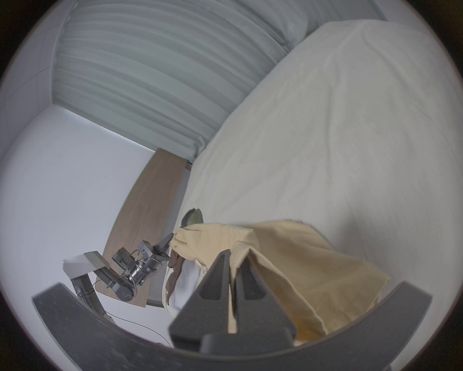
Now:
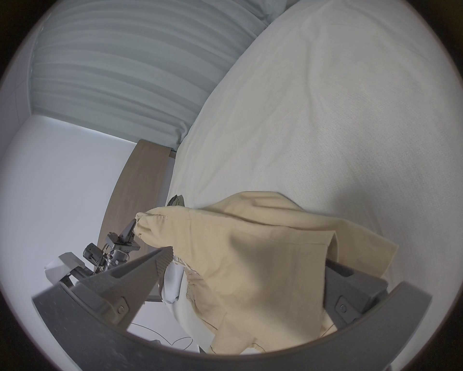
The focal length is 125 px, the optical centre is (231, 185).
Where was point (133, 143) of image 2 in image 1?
[151, 151]
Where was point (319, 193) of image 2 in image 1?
[328, 226]
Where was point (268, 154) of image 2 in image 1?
[291, 190]
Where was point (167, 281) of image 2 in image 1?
[179, 288]
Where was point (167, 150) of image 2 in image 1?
[183, 162]
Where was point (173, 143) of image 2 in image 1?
[190, 155]
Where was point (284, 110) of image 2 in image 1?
[307, 155]
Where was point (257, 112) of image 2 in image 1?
[282, 149]
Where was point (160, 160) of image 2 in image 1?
[176, 170]
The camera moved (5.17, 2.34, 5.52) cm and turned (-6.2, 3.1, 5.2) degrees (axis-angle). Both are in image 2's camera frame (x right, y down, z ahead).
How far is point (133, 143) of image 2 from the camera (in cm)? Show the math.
Match in image 1: (151, 151)
Lens distortion: too large to triangulate
Depth ≈ 117.3 cm
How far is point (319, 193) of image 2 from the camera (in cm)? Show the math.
Match in image 1: (328, 226)
Lens distortion: too large to triangulate
Depth ≈ 11.7 cm
